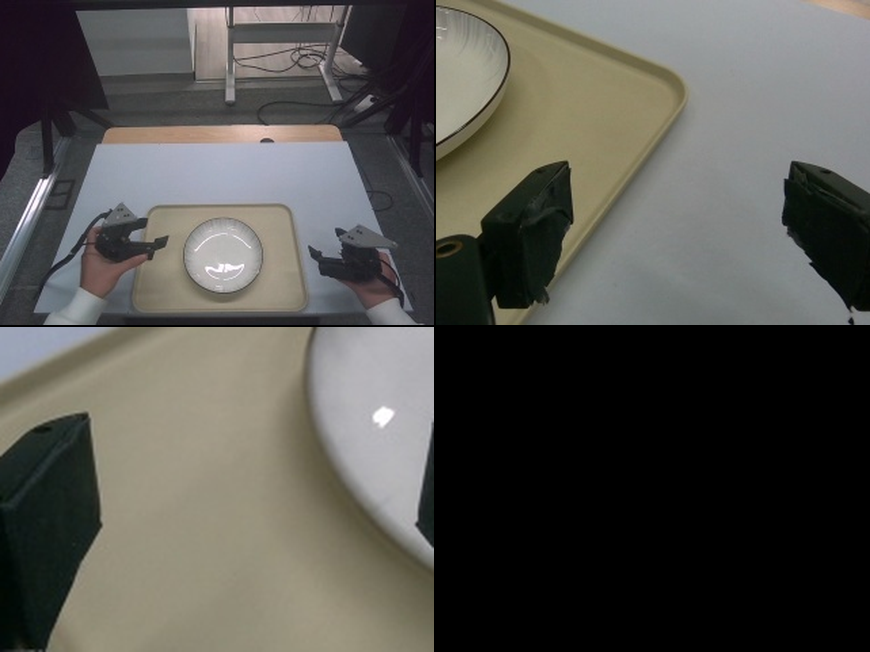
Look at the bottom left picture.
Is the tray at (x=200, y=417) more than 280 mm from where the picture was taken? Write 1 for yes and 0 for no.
0
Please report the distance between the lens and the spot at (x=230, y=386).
22.8 cm.
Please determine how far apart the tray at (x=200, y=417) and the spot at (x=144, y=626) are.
9.2 cm.
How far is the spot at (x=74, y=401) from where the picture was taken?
21.5 cm.
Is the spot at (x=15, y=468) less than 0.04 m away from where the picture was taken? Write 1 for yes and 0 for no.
0
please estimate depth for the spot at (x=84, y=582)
18.1 cm.
